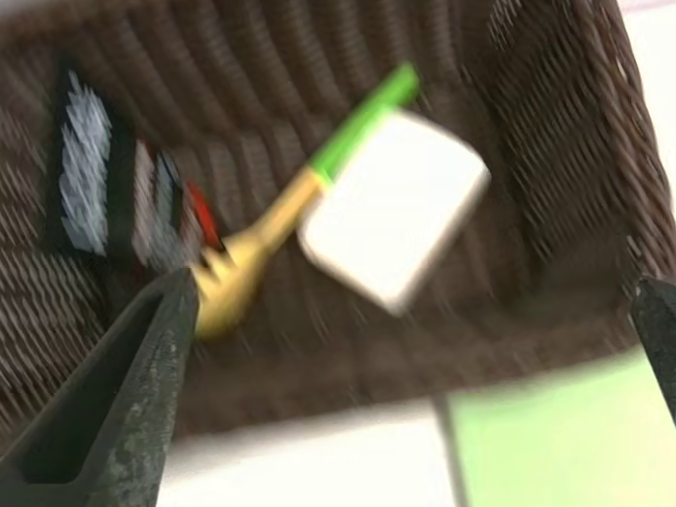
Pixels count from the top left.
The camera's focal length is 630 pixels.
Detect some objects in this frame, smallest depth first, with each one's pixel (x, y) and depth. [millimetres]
1. yellow and green spoon: [227, 281], 295 mm
2. red object: [205, 217], 299 mm

